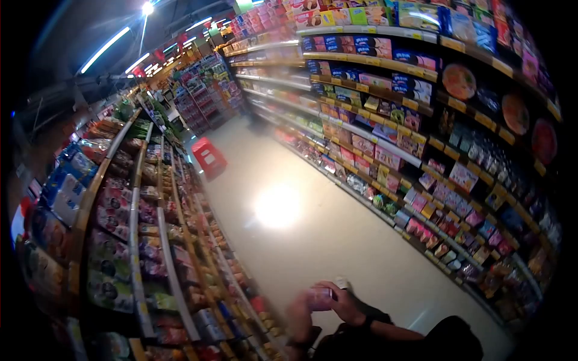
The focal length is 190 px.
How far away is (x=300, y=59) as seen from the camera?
1114 millimetres

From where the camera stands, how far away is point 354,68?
0.878 m

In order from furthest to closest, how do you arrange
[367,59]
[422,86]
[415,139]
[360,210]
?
[360,210], [415,139], [367,59], [422,86]

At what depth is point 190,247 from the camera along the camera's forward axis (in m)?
1.031

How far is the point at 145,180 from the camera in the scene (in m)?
1.026

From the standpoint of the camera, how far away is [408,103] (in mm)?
689

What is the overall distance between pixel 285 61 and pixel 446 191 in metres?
1.437

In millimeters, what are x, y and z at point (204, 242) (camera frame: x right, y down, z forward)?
(-680, 497, 1314)

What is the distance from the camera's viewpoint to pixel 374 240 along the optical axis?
1.585 metres

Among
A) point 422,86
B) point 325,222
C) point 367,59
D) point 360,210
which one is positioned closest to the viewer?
point 422,86

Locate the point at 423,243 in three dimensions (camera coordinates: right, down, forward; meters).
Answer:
(1.055, 0.495, 1.102)

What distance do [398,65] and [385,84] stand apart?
17.1 cm

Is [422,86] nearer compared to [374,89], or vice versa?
[422,86]

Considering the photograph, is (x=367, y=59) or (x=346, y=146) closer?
(x=367, y=59)

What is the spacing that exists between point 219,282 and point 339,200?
4.545ft

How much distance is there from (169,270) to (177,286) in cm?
9.3

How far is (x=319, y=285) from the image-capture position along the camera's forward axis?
417 millimetres

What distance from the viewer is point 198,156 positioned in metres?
2.390

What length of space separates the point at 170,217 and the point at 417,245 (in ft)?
6.171

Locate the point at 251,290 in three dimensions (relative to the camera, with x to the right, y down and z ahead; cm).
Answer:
(-30.5, 89.6, 129.3)

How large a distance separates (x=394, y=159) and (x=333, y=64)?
699 mm

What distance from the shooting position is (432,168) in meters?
0.789

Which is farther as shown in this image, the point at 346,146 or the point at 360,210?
the point at 360,210
